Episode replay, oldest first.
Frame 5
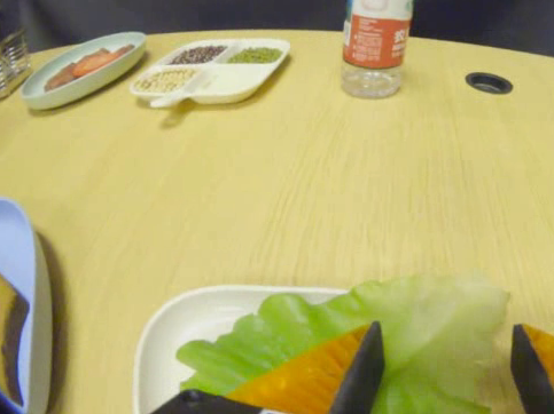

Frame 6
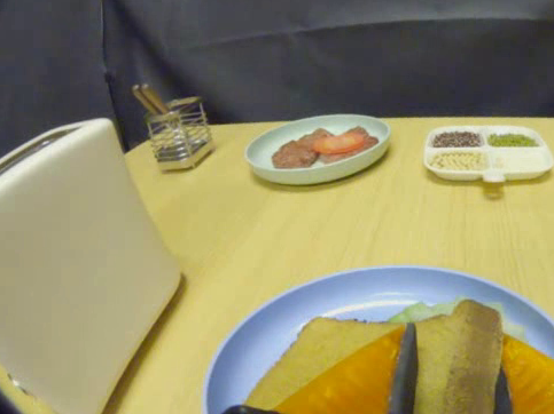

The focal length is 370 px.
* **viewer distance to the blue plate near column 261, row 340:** 0.23 m
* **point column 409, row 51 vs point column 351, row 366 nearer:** point column 351, row 366
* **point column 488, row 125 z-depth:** 0.51 m
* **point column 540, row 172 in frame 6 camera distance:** 0.33 m
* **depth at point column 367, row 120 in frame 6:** 0.54 m
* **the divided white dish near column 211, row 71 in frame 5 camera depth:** 0.40 m
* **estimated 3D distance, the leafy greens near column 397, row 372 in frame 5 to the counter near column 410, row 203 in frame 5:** 0.14 m
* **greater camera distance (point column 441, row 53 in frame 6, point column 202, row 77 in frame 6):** point column 202, row 77 in frame 6
